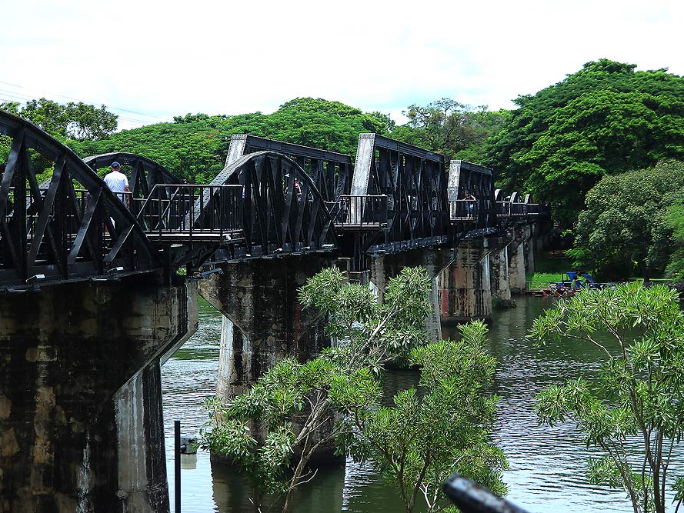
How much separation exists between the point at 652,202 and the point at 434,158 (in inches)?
1245

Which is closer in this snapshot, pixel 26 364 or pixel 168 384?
pixel 26 364

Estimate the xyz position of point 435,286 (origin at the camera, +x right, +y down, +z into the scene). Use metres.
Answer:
(5.13, 1.64, 53.48)

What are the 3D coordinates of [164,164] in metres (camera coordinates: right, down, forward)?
(-14.44, -7.50, 79.79)

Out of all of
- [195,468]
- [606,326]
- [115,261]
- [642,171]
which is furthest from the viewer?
[642,171]

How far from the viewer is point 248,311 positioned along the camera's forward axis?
31.6 metres

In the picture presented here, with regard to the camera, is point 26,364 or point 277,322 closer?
point 26,364

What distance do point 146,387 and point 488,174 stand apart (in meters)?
45.8

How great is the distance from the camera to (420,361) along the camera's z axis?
19.4 meters

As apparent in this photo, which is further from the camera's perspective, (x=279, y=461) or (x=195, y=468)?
(x=195, y=468)

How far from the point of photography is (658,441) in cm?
1605

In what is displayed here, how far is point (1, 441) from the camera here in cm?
2129

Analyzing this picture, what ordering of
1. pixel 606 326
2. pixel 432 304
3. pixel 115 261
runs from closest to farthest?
1. pixel 606 326
2. pixel 115 261
3. pixel 432 304

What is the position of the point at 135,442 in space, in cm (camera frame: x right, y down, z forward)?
(-451, 407, 2149)

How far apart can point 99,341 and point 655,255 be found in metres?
55.5

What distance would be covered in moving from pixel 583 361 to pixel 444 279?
18747 mm

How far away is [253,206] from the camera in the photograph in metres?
26.6

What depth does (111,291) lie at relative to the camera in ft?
71.0

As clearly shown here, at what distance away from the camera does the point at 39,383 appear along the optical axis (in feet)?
70.0

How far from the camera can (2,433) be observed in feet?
69.8

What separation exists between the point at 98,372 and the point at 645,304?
11.6m

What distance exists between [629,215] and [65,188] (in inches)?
2402

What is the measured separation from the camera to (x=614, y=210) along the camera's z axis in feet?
237
